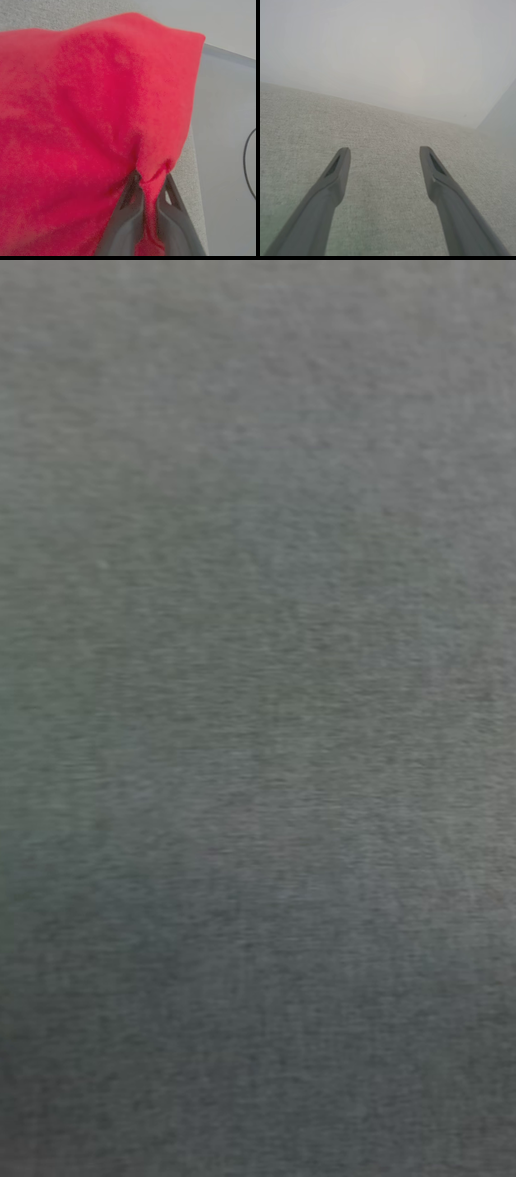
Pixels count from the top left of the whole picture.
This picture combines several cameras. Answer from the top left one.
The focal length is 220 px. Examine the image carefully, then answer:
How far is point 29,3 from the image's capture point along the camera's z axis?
0.25 meters

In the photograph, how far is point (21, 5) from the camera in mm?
242

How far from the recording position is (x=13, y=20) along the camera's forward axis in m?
0.23

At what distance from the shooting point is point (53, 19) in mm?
254
